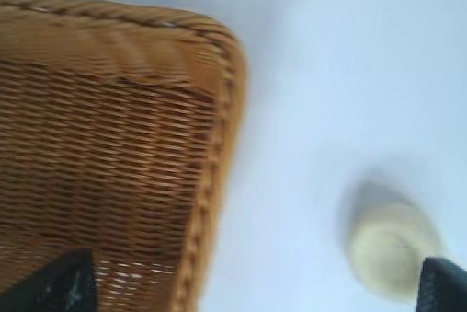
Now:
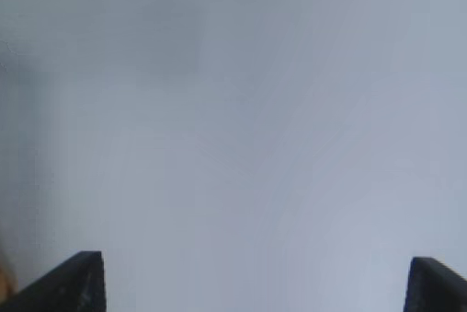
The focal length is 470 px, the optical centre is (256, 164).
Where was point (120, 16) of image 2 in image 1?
out of view
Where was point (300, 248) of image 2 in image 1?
out of view
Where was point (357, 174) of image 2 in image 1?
out of view
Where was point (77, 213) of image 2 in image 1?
[286, 53]
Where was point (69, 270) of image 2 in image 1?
on the gripper
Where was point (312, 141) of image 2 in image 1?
out of view
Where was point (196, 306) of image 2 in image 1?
[381, 157]
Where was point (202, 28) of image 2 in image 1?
out of view
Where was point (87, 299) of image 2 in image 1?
on the gripper
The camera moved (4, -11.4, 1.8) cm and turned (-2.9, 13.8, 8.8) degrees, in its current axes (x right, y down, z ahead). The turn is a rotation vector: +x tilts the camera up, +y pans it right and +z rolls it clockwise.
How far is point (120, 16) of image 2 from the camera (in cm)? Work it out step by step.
Match in image 1: out of view, so can't triangulate
Depth by eye ~ 27.9 cm
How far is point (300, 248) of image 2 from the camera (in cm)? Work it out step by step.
Match in image 1: out of view, so can't triangulate
Depth by eye ~ 29.5 cm
